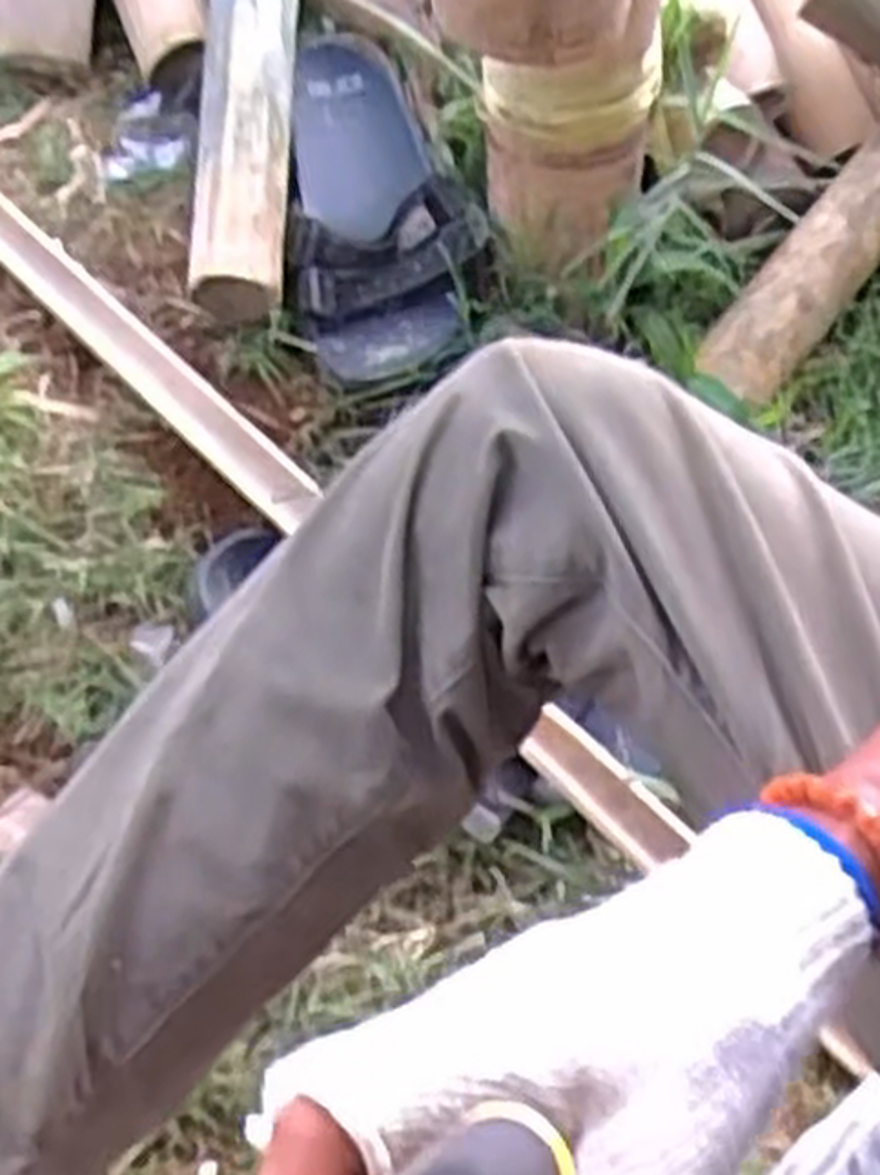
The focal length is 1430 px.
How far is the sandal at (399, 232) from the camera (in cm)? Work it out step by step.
Edges: (357, 36), (357, 389)
True size ≈ 22.9 cm
Apparent size = 389 − 36 = 353 px
Distance = focal length × true size / apparent size = 1430 × 22.9 / 353 = 92.8 cm
